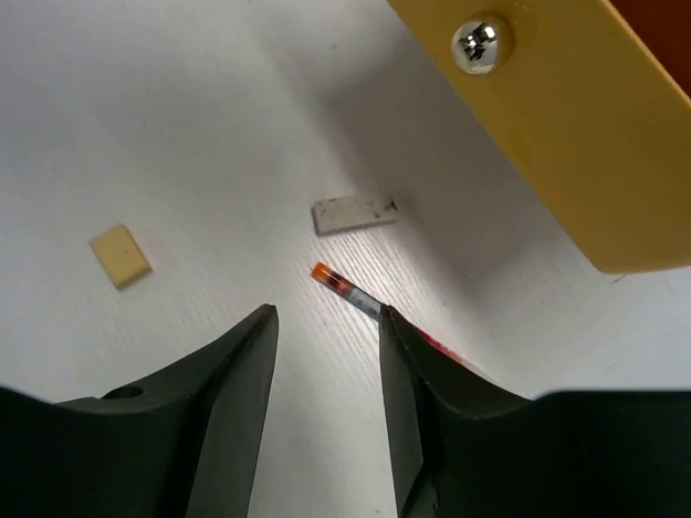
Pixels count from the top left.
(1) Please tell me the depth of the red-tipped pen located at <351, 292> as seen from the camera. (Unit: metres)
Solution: About 0.272m.
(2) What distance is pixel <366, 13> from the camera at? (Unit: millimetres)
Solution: Maybe 326mm.
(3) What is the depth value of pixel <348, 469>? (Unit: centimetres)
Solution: It's about 25.6cm away.
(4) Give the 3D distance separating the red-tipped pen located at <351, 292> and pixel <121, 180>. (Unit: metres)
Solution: ~0.165m
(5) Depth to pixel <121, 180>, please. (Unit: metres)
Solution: It's 0.278m away.
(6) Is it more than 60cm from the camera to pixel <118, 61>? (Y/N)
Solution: N
